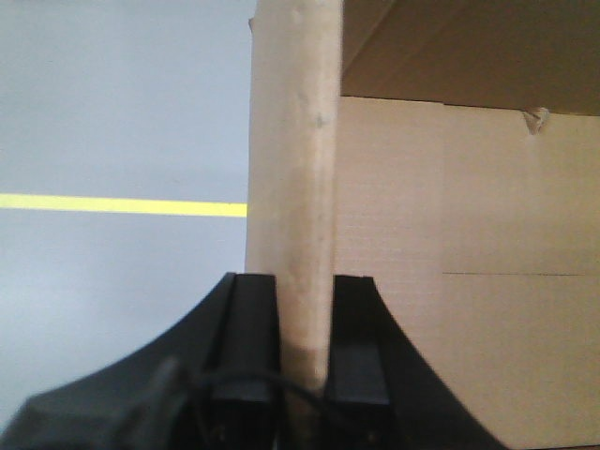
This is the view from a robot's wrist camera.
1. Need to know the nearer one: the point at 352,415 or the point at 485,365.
the point at 352,415
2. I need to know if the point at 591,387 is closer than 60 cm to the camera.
yes
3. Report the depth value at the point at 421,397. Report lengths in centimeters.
approx. 7.1 cm
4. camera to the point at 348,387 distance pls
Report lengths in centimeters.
approx. 7.4 cm
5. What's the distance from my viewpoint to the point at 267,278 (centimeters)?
approx. 10.3 cm
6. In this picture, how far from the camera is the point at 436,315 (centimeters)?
approx. 33.9 cm
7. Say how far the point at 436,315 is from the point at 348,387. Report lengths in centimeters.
approx. 28.8 cm
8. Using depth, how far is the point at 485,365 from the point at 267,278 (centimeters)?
approx. 29.7 cm
